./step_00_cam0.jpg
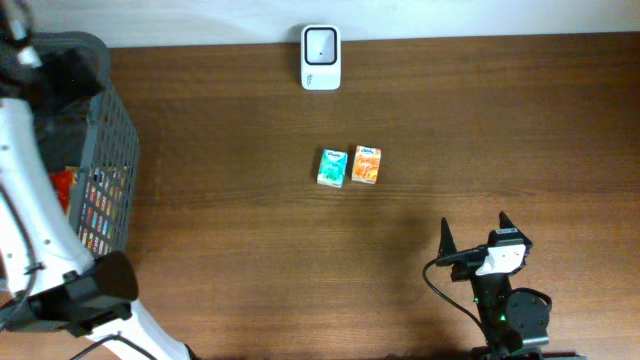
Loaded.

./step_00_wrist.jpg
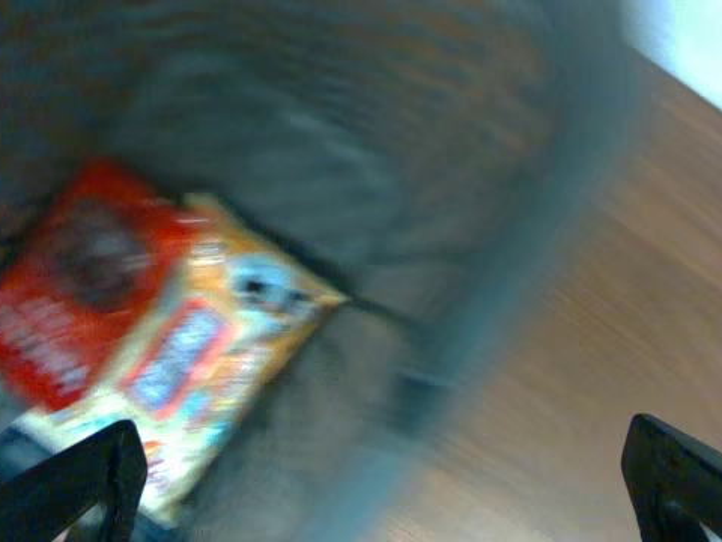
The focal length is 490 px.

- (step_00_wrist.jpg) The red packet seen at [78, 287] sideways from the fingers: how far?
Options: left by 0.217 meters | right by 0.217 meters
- left by 0.217 meters
